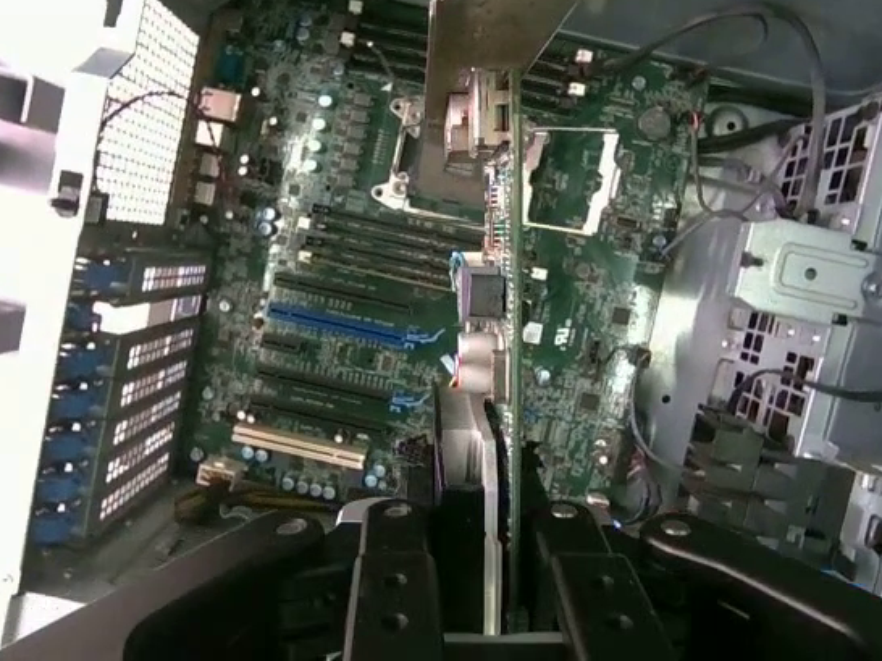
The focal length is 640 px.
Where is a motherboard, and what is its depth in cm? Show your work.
Pixel: (344, 225)
Edges: (205, 222), (653, 309)
Span in pixels = sqrt((653 - 205)**2 + (309 - 222)**2) = 456 px
True span ~ 29.2 cm
Depth = focal length * true span / span in pixels = 640 * 29.2 / 456 = 41.0 cm
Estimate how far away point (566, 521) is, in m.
0.11
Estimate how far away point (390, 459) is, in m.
0.41
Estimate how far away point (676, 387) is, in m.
0.42
